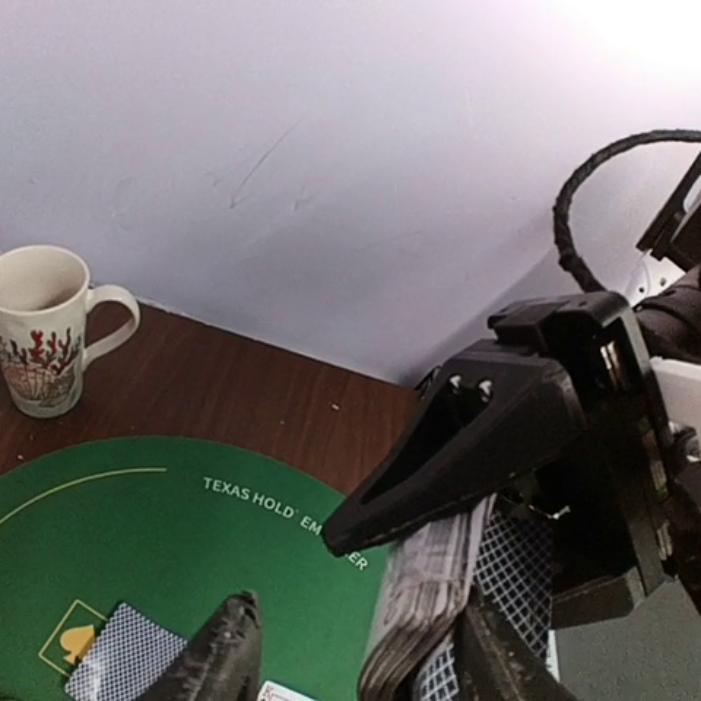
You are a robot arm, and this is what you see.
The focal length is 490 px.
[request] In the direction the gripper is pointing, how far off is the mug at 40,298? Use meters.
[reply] 0.299 m
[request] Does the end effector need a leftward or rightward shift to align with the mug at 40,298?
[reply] left
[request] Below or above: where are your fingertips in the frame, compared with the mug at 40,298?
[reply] below
